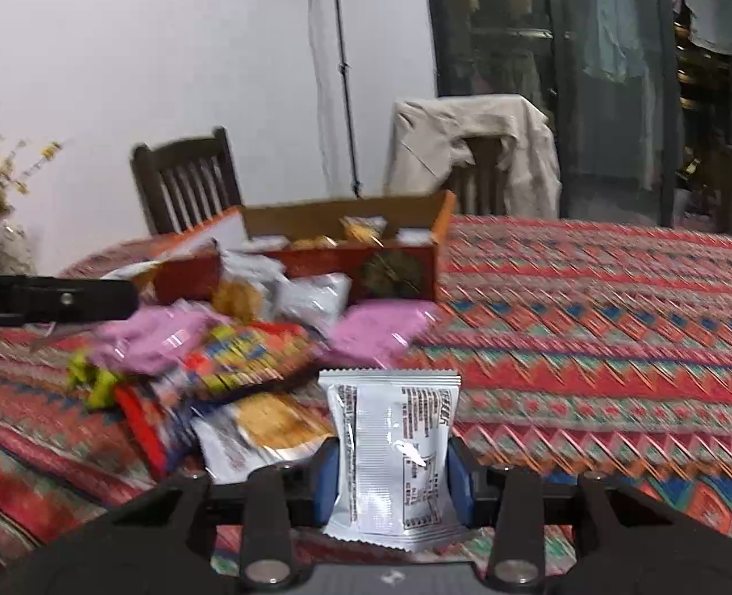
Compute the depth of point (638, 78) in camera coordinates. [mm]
1770 mm
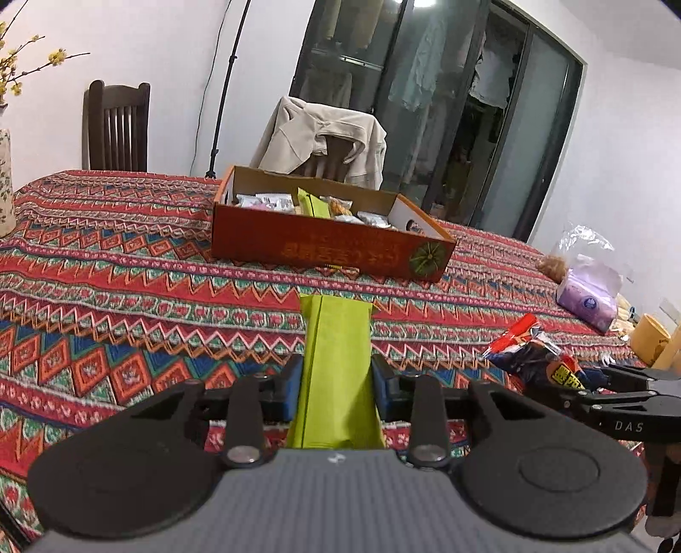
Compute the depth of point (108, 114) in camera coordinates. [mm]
617 mm
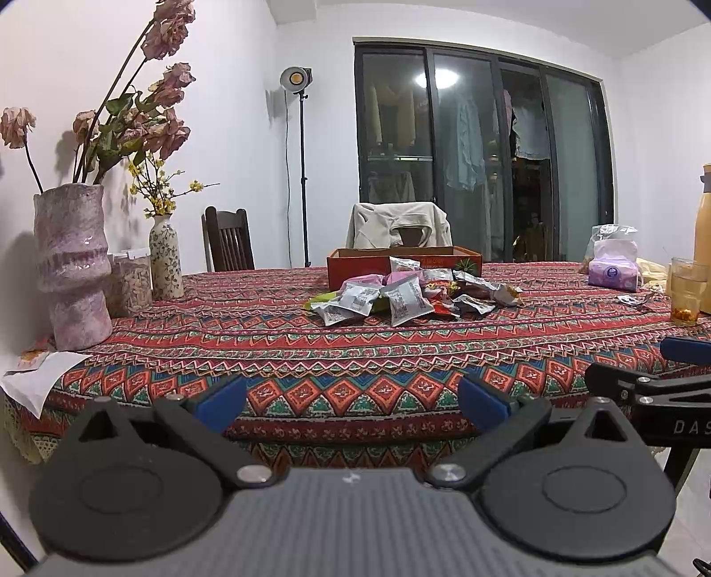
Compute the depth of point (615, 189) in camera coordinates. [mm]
2132 mm
